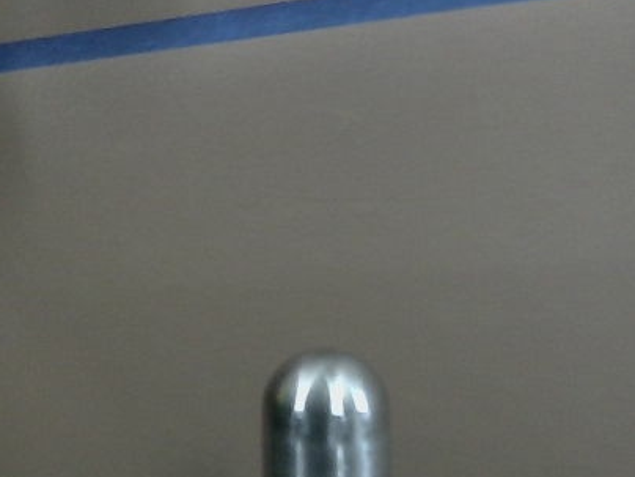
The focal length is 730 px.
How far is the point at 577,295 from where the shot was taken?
0.22 meters

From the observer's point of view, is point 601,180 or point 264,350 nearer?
point 601,180

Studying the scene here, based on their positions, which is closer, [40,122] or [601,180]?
[601,180]

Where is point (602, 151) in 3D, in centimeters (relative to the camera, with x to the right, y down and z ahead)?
(8.1, -2.5, 21.3)

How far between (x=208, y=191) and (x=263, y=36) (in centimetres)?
5.2

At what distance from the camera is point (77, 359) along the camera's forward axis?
9.66 inches

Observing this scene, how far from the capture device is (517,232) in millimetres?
218

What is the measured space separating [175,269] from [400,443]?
0.295 feet

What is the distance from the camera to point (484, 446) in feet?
0.73

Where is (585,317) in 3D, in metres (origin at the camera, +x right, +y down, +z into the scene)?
(0.078, 0.023, 0.217)

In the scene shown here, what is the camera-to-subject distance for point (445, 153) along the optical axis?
22.1cm

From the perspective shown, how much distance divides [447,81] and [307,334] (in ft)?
0.29

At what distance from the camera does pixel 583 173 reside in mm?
214

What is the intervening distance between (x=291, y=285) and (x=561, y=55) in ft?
0.34

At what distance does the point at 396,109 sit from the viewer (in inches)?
8.76

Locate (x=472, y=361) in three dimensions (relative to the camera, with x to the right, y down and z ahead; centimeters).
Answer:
(4.6, 3.7, 22.3)

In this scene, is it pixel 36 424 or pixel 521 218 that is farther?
pixel 36 424

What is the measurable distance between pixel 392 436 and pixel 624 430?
6.7 cm

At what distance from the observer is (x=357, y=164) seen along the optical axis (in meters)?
0.23

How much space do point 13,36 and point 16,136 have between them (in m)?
0.03

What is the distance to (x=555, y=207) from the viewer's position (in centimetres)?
21.6
